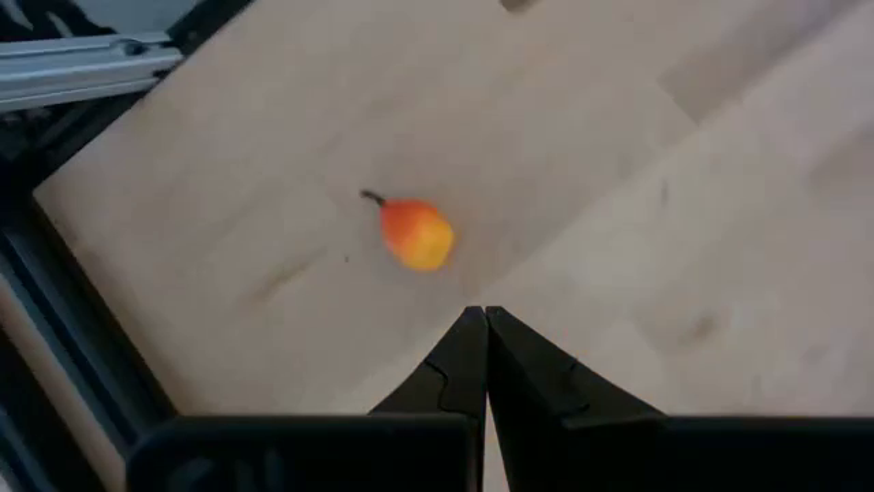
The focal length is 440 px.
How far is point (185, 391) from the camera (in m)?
0.217
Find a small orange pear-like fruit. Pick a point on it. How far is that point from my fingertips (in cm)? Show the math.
Where the fingertips would meet: pixel (481, 323), depth ≈ 10.9 cm
Small orange pear-like fruit: pixel (417, 233), depth ≈ 18.7 cm
Ahead = object depth − fingertip depth = 18.7 − 10.9 = 7.8 cm
Right of the fingertips ≈ -2.0 cm
Down from the fingertips ≈ -2.5 cm
Distance = √(ahead² + right² + down²) = √(7.8² + (-2.0)² + (-2.5)²) = 8.4 cm
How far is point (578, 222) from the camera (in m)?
0.204
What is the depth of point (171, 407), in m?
0.215
